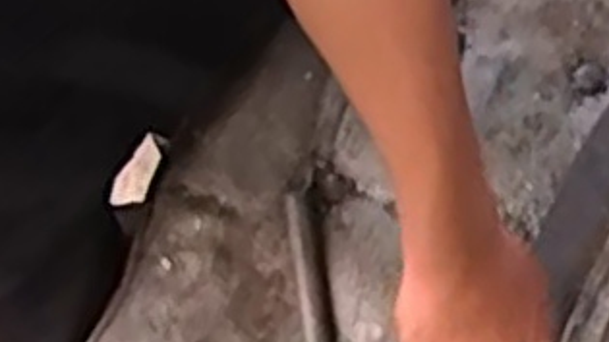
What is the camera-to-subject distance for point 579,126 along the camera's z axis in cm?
80.7

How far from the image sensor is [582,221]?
691mm

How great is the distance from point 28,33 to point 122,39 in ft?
0.237

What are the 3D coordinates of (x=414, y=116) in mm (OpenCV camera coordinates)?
(48, -23, 530)

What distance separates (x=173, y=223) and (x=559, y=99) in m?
0.268

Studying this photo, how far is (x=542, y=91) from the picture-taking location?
0.814 m

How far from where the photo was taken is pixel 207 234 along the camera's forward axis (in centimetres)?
81.6

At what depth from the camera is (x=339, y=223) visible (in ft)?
2.699

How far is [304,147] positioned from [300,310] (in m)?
0.107

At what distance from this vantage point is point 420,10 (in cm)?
49.5

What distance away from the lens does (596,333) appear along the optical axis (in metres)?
0.675

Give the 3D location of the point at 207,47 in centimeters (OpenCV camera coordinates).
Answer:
(-4.8, -6.2, 62.1)

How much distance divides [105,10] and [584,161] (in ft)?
1.023

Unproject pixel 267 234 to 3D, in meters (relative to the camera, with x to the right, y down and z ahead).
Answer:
(-0.023, 0.042, 0.821)

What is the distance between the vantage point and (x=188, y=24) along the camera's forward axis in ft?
1.905

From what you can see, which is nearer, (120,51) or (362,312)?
(120,51)

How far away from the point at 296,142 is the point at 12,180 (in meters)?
0.267

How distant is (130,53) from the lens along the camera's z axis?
55.2cm

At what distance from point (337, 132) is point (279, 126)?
3.9cm
